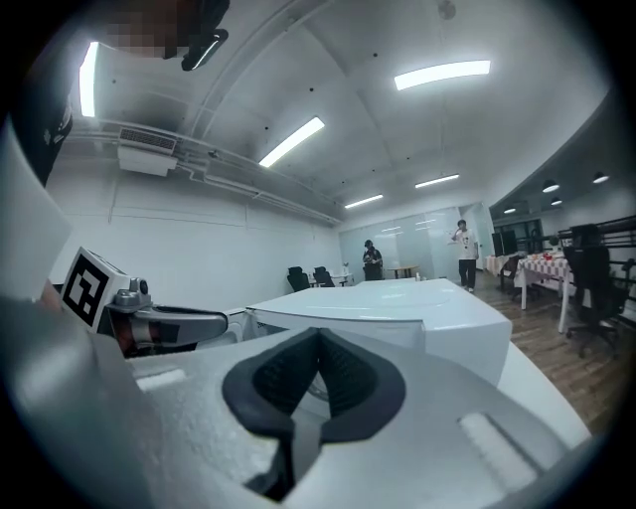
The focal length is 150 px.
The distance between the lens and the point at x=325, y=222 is 614.4 cm.
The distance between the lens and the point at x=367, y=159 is 387.1 cm.
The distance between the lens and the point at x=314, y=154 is 348.3 cm.
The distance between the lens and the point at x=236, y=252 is 317.2 cm.
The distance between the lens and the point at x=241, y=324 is 30.5 cm.
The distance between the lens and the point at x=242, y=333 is 30.0 cm.
